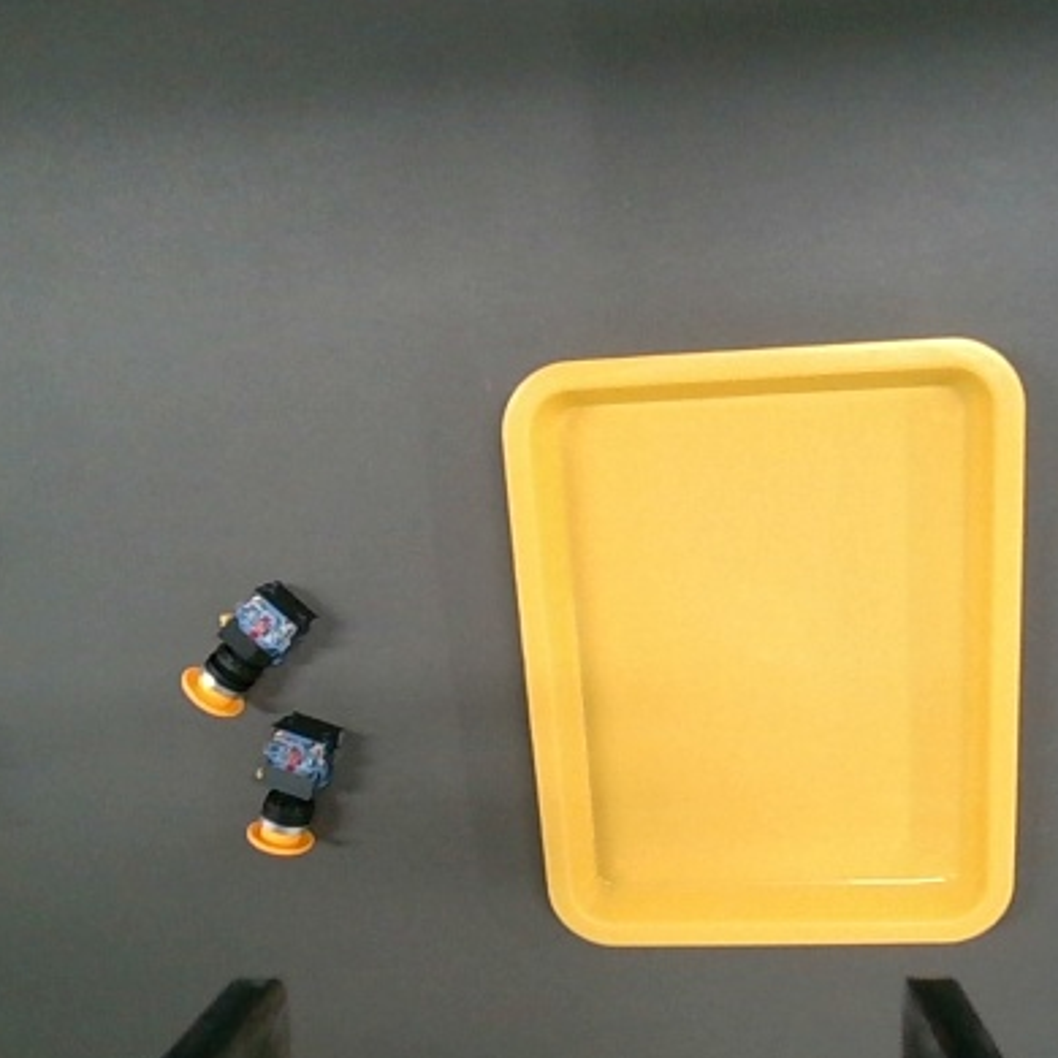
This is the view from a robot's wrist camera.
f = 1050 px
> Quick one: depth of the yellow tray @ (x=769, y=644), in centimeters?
59.2 centimeters.
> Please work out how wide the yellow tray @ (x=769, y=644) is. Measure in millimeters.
265 millimeters.
